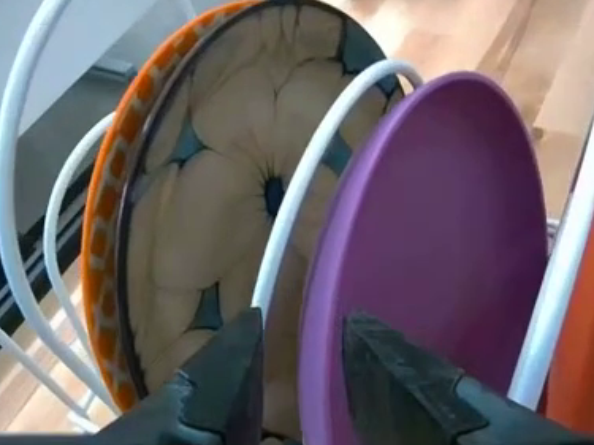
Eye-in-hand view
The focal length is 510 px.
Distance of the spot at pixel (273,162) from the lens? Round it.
0.23 meters
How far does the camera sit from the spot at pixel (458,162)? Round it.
0.24 meters
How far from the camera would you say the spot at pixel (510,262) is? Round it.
0.27 meters
